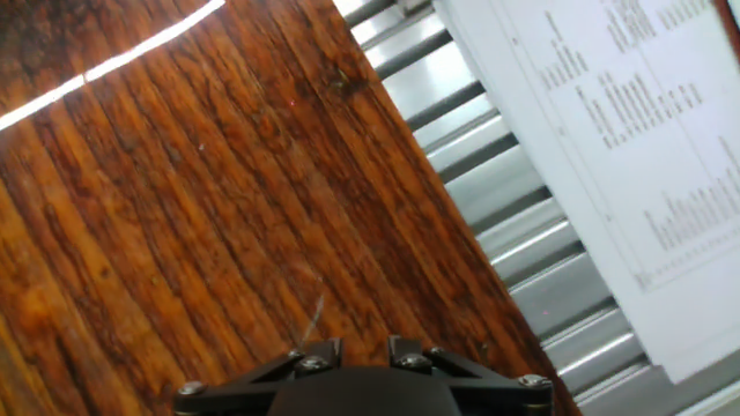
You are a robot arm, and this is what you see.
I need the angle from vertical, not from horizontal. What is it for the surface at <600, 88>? 88°
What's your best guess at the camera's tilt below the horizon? 86°
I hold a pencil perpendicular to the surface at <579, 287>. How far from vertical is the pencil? 2°
